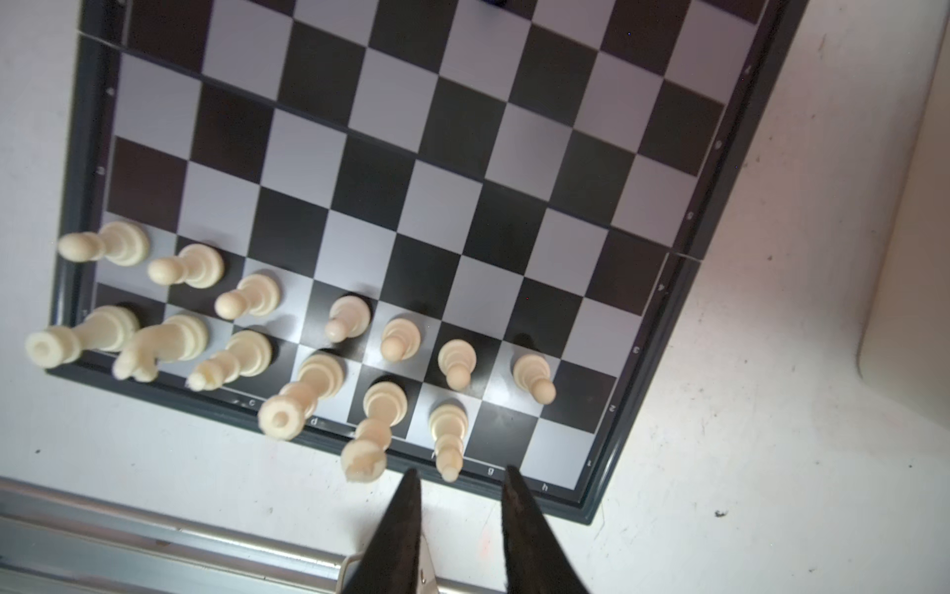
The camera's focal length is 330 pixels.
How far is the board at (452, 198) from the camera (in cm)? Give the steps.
Real span ≈ 24.8 cm
Edge pixels: (76, 93), (698, 267)
Apparent span = √((698 − 76)² + (267 − 93)²) = 646 px
Distance = focal length × real span ÷ apparent span = 330 × 24.8 ÷ 646 = 12.7 cm
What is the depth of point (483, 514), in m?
0.181
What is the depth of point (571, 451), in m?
0.154
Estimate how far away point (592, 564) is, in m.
0.190
